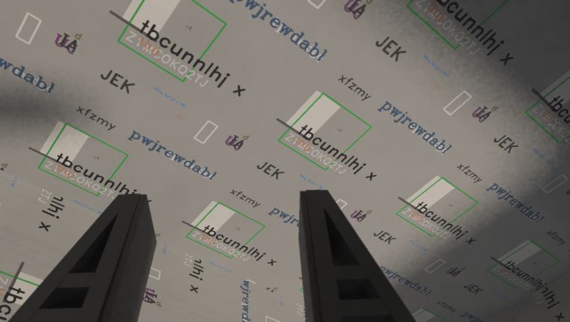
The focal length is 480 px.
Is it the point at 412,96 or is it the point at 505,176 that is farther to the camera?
the point at 505,176

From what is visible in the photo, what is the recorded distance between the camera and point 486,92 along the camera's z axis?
14.7cm

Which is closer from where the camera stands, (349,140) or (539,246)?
(349,140)

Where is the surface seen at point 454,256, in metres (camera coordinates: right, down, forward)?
(0.069, 0.039, 0.194)

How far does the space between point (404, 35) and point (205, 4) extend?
0.181 feet

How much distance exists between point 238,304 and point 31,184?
0.283 ft

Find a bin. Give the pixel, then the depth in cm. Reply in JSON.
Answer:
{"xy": [281, 120], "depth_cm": 14.9}

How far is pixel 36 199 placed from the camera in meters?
0.158

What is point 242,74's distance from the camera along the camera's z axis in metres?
0.139

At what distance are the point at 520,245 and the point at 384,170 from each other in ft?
0.241

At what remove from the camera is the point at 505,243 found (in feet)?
0.626

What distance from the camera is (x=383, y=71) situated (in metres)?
0.140

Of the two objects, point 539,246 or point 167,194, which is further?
point 539,246

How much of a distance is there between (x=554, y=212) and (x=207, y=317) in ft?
0.444

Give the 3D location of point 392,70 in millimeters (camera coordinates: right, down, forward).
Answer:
(32, -27, 140)

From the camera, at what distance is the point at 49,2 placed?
0.123 meters

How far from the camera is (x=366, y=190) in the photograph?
16.9 cm

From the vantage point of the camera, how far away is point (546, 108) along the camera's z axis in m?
0.151
